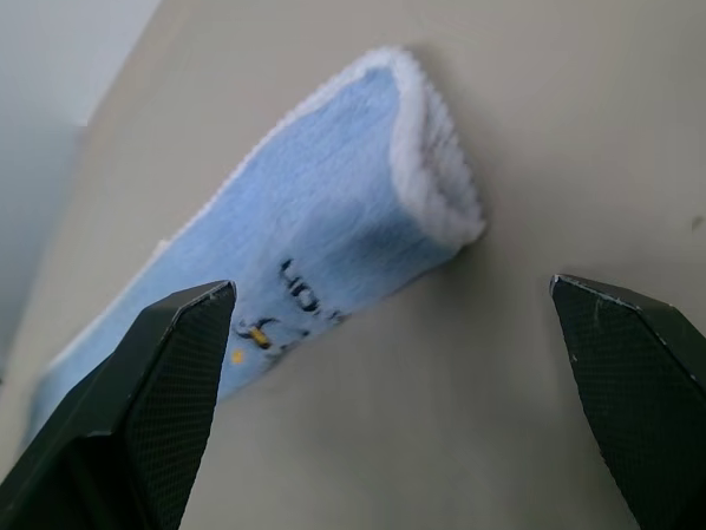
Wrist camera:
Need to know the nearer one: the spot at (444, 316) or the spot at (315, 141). The spot at (444, 316).
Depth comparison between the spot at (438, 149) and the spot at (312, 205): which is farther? The spot at (312, 205).
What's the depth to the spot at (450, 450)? 10.4 cm.
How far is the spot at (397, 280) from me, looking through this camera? 12.2 cm.
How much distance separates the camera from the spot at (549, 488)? 8.7 cm.
